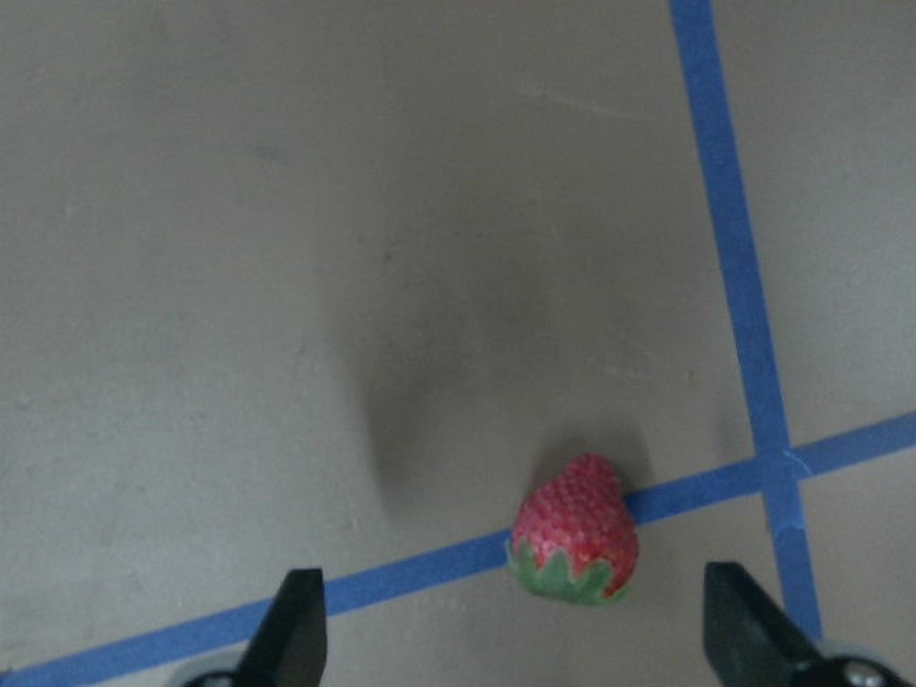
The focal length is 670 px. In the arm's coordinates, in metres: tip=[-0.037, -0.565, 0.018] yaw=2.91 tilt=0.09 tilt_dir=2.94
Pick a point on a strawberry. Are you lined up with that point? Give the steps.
Strawberry: at (574, 550)
Spot straight below the gripper: (508, 579)
Error right in the image ≈ 0.014 m
Error up in the image ≈ 0.012 m
Image right, in the arm's axes = (cos(yaw), sin(yaw)) = (cos(2.91), sin(2.91)) = (-0.973, 0.230)
Image up, in the arm's axes = (-sin(yaw), cos(yaw)) = (-0.230, -0.973)
Move = error right × image right + error up × image up = 0.014 × (-0.973, 0.230) + 0.012 × (-0.230, -0.973) = (-0.016, -0.008) m
New position = tip + move = (-0.037, -0.565) + (-0.016, -0.008) = (-0.053, -0.573) m
Distance to move = √((-0.016)² + (-0.008)²) = 0.018 m
Lined up (within 0.02 m)? 0.018 < 0.02, so yes
